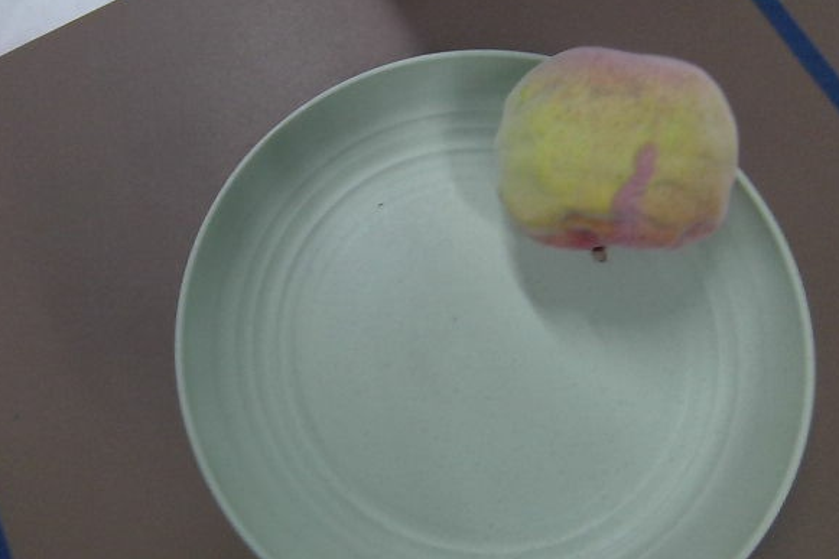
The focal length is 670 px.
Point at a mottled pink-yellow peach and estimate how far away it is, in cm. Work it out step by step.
Position in the image: (615, 149)
Edge pixels: (498, 152), (737, 152)
Span in pixels = 737 - 498 = 239 px
Actual span ≈ 7.5 cm
Distance = focal length × actual span / span in pixels = 670 × 7.5 / 239 = 21.0 cm
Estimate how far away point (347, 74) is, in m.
0.308
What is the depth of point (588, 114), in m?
0.209
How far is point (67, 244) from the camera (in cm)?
30.0
